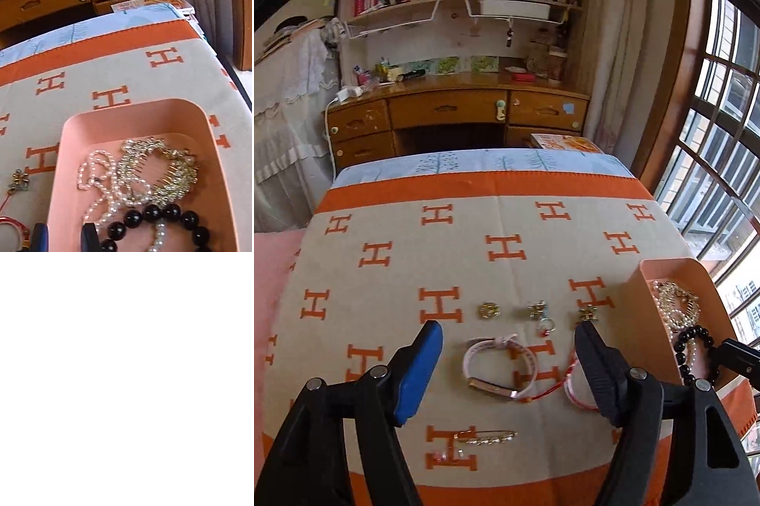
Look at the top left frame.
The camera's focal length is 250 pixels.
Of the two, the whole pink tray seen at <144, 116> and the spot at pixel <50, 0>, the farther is the spot at pixel <50, 0>.
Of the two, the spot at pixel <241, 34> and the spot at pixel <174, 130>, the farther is the spot at pixel <241, 34>.
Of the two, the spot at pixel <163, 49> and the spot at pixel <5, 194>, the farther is the spot at pixel <163, 49>.
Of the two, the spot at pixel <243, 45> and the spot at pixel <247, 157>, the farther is the spot at pixel <243, 45>.
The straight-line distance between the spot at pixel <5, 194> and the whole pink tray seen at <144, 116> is 170 millimetres.
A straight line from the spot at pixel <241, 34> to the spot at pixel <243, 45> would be 43 millimetres long.
